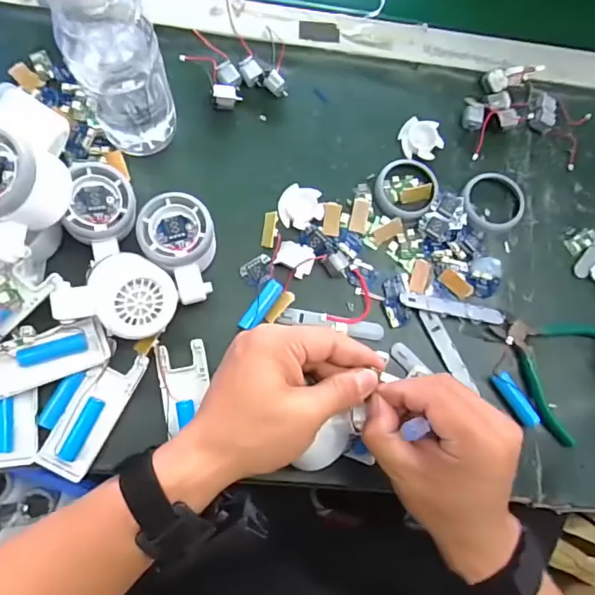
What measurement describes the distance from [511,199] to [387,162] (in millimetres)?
122

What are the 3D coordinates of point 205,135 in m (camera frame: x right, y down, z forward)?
(-0.085, -0.151, 0.455)

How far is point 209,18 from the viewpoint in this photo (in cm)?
46.9

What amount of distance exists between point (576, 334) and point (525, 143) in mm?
191

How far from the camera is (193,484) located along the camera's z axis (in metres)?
0.285

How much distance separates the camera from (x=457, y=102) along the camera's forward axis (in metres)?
0.483

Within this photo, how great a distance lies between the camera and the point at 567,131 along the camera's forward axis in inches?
19.21

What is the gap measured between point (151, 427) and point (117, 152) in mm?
243

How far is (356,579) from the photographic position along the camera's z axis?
454 millimetres

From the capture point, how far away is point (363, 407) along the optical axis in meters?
0.343

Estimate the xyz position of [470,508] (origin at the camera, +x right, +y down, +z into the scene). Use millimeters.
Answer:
(108, 131, 303)

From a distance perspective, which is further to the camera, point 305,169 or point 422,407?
point 305,169

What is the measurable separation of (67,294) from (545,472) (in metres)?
0.412

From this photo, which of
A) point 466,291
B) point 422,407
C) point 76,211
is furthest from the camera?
point 466,291

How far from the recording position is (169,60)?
0.453 metres

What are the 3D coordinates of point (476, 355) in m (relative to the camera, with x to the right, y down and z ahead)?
(0.159, 0.052, 0.435)

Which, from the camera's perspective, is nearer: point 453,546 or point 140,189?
point 453,546

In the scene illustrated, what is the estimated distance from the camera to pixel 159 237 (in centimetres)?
38.1

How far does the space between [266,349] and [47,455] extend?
20.8 centimetres

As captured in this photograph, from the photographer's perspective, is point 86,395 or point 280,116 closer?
point 86,395

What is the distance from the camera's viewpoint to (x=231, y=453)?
0.290 metres

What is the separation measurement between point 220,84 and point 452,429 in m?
0.356

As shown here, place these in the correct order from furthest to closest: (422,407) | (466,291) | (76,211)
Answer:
(466,291), (76,211), (422,407)
